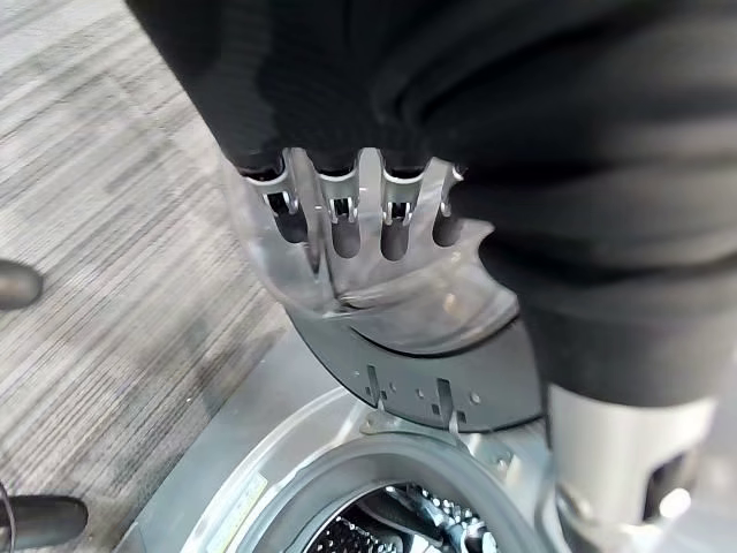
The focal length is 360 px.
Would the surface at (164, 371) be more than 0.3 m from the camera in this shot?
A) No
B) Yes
B

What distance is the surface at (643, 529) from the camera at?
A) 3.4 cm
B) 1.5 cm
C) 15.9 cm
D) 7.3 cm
D

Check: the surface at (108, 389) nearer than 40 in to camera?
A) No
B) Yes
B

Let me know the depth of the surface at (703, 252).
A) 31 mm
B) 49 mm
B

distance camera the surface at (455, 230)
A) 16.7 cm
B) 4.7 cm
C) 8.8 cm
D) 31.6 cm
A

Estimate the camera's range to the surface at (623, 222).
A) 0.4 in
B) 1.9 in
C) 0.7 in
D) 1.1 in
B

